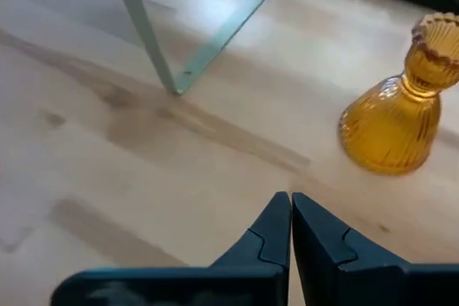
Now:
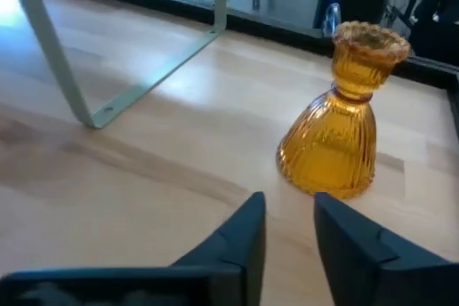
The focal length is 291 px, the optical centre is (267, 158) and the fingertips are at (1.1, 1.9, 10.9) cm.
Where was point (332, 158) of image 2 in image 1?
[391, 138]
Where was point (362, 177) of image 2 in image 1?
[417, 158]
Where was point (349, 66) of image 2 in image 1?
[421, 62]
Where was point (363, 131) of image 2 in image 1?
[426, 117]
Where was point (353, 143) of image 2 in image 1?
[415, 127]
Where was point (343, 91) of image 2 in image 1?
[412, 82]
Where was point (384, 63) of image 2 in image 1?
out of view
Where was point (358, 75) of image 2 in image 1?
[429, 72]
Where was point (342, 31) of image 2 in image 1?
[423, 26]
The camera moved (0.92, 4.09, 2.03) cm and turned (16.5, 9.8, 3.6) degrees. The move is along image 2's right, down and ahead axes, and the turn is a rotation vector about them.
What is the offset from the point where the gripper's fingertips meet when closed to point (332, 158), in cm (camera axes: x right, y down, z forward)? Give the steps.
In image 1: (391, 138)
Lens distortion: small
Without the rotation = (391, 138) rotated by (-16.5, -9.8, -3.6) degrees = (338, 216)
Shift in y = 216 - 158 = 58 px
Pixels from centre = 216 - 158 = 58 px
Depth = (focal length * move down - pixels from centre * move ahead) / shift = (291 * 4.09 - 58 * 2.03) / 58 = (1190.19 - 117.74) / 58 = 1072.45 / 58 = 18.5 cm
Right of the camera = (x - centre x) * depth / focal length = (332 - 267) * 18.5 / 291 = 4.1 cm
Down from the camera = (y - centre y) * depth / focal length = (158 - 158) * 18.5 / 291 = 0.0 cm
Offset = (right, down, depth) - fingertips = (4.1, 0.0, 18.5) - (1.1, 1.9, 10.9) = (3.0, -1.9, 7.6) cm
Would the fingertips close on that exact spot? no
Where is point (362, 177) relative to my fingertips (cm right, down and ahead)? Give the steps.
In image 1: (417, 158)
Lens distortion: small
Without the rotation = (417, 158) rotated by (-16.5, -9.8, -3.6) degrees = (365, 233)
Shift in y = 233 - 177 = 56 px
Pixels from centre = 233 - 158 = 75 px
Depth = (focal length * move down - pixels from centre * move ahead) / shift = (291 * 4.09 - 75 * 2.03) / 56 = (1190.19 - 152.25) / 56 = 1037.94 / 56 = 18.5 cm
Right of the camera = (x - centre x) * depth / focal length = (362 - 267) * 18.5 / 291 = 6.0 cm
Down from the camera = (y - centre y) * depth / focal length = (177 - 158) * 18.5 / 291 = 1.2 cm
Offset = (right, down, depth) - fingertips = (6.0, 1.2, 18.5) - (1.1, 1.9, 10.9) = (4.9, -0.7, 7.6) cm
Would the fingertips close on that exact spot? no
